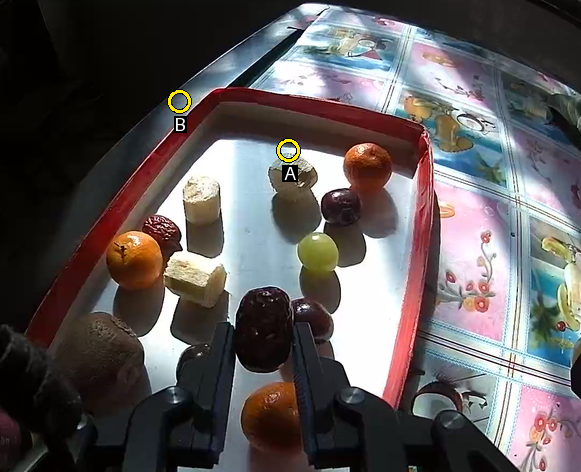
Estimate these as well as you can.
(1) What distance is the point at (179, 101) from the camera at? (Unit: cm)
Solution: 32.7 cm
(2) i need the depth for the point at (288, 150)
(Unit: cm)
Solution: 27.4 cm
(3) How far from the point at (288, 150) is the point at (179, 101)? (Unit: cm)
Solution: 14.9 cm
